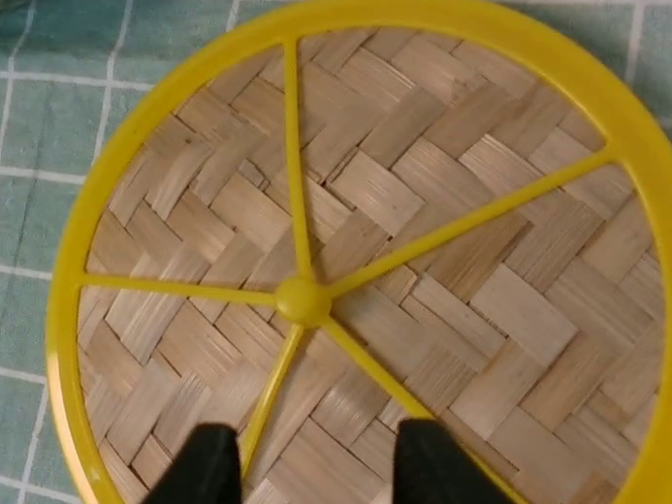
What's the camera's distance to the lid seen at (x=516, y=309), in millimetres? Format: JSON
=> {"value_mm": 251}
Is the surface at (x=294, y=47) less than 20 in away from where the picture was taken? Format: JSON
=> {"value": true}
